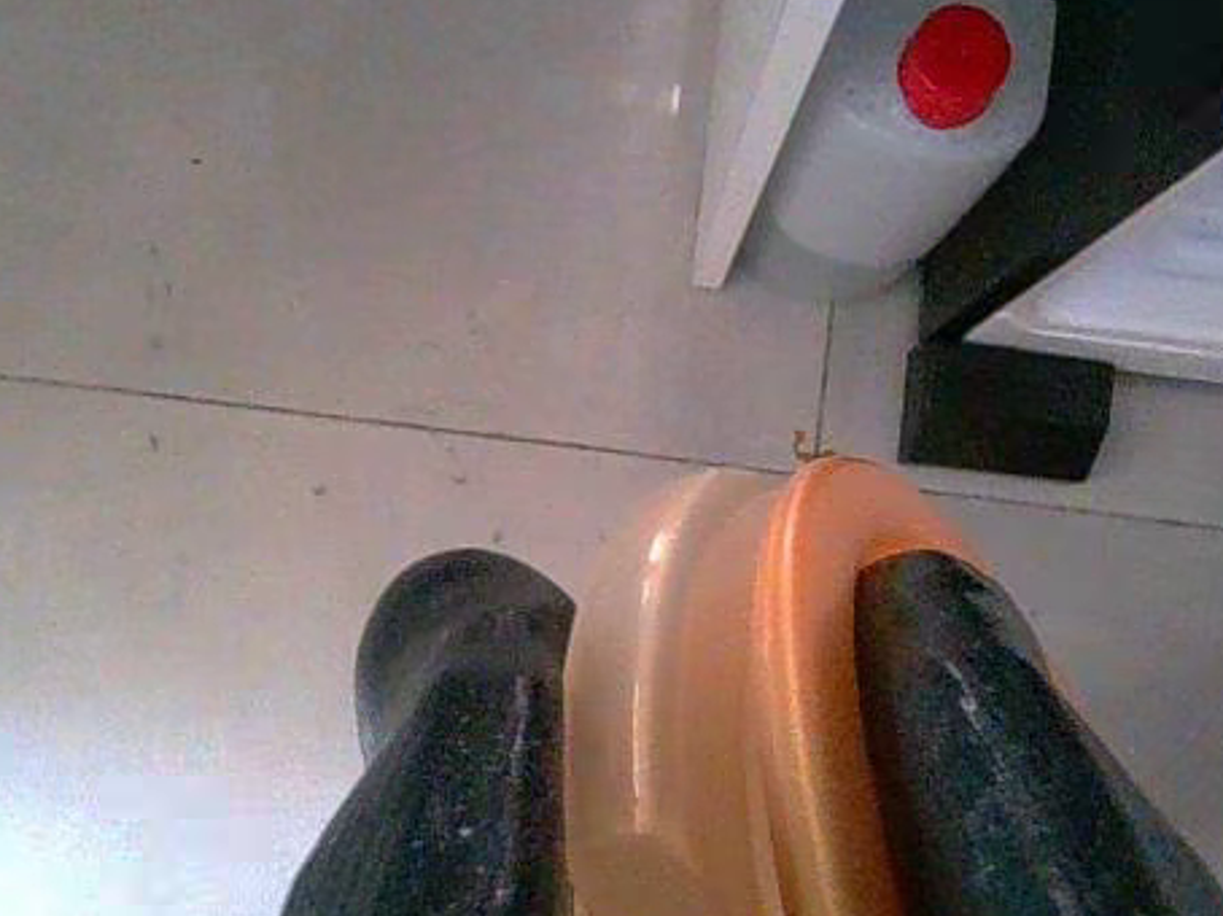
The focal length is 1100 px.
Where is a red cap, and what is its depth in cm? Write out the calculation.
Position in the image: (954, 63)
Endpoints: (910, 37), (995, 94)
Span in pixels = sqrt((995 - 910)**2 + (94 - 37)**2) = 102 px
Physical span ~ 4.3 cm
Distance from the camera = focal length * physical span / span in pixels = 1100 * 4.3 / 102 = 46.4 cm
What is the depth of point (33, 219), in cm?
64.3
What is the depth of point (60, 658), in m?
0.636
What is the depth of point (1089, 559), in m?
0.660
